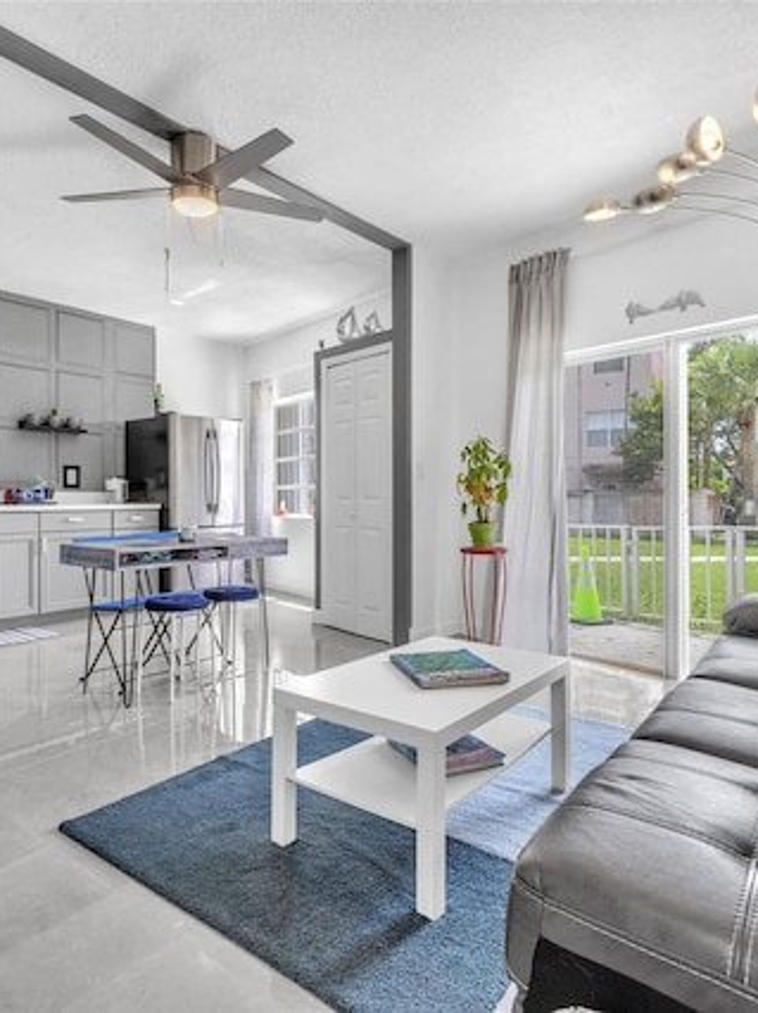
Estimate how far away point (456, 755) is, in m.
1.895
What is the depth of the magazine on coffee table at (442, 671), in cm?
197.6
